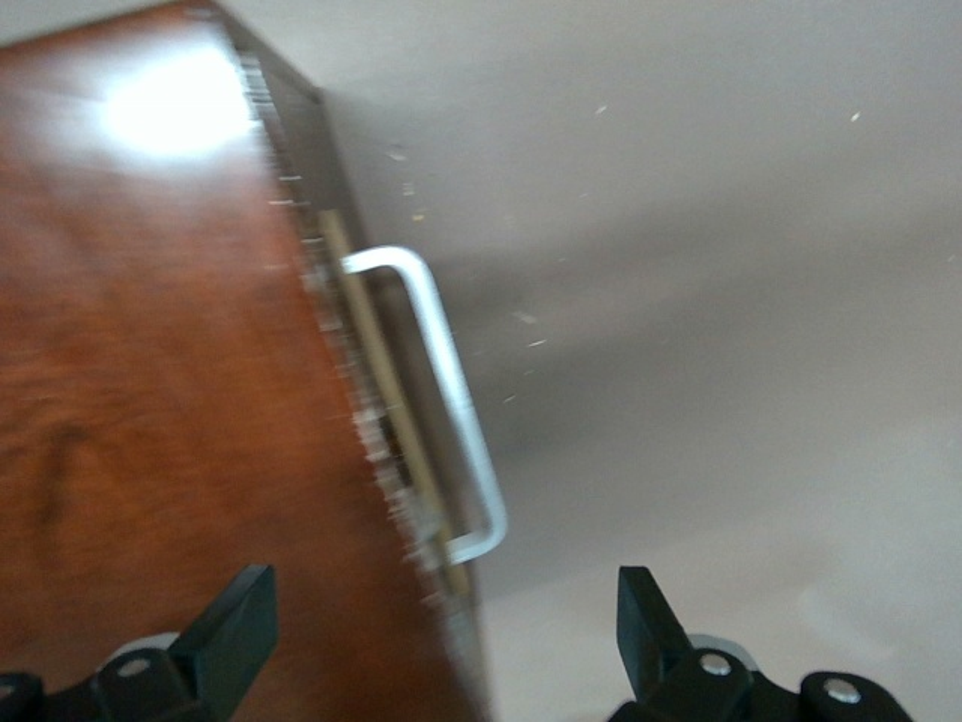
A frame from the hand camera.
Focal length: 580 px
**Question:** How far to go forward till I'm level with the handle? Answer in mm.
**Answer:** Roughly 141 mm.

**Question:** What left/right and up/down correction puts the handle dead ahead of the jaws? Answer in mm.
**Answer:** Left by 20 mm and up by 90 mm.

